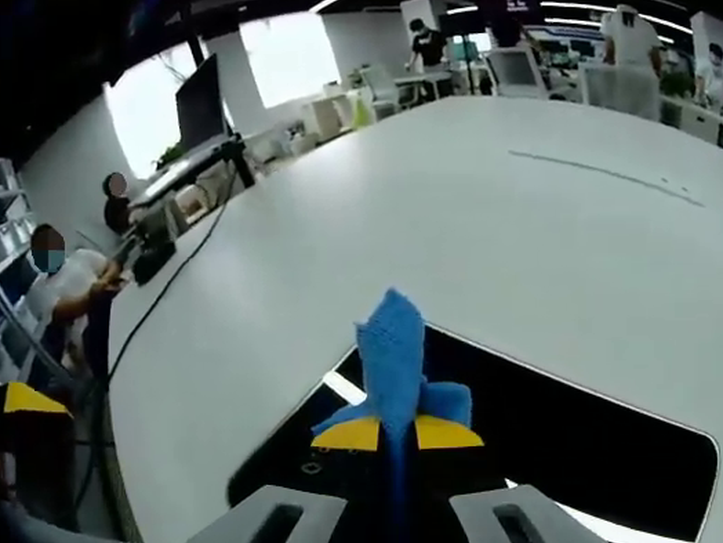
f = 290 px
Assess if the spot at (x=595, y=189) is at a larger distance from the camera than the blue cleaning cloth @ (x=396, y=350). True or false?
true
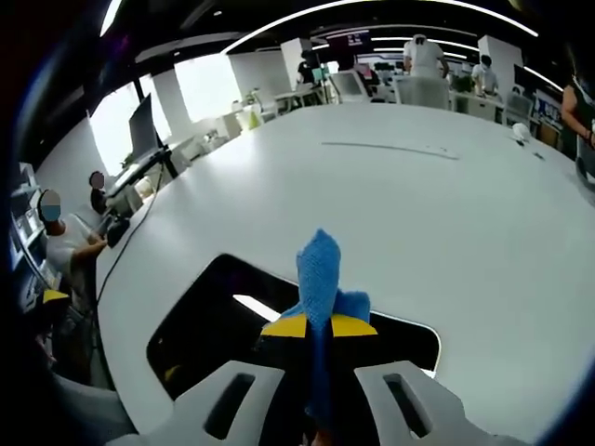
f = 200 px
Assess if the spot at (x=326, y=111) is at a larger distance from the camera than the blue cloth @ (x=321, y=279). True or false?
true
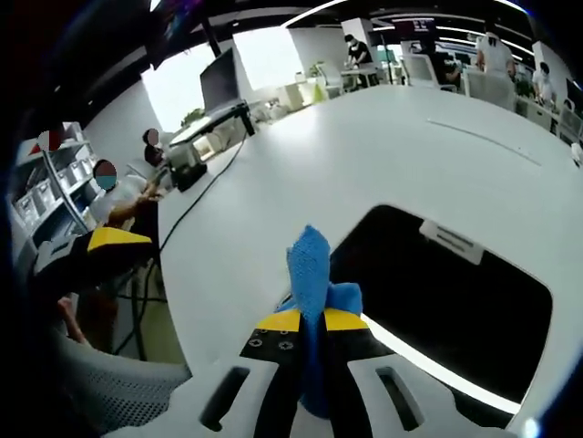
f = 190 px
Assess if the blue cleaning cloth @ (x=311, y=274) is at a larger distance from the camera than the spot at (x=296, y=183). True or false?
false
